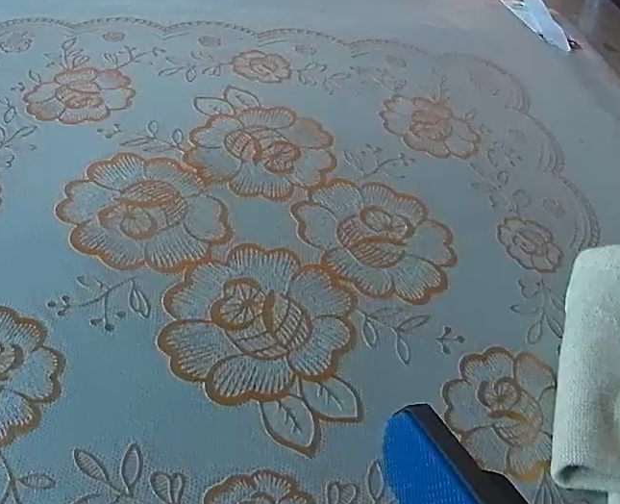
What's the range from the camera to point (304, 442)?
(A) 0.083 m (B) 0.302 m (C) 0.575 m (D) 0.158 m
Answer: (B) 0.302 m
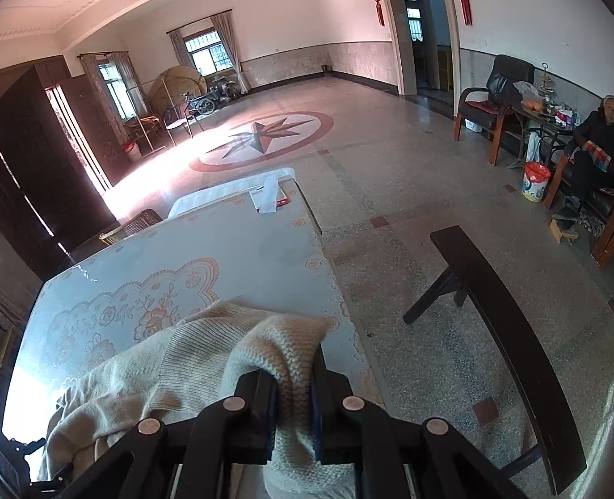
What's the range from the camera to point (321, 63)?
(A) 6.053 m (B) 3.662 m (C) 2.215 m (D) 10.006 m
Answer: (A) 6.053 m
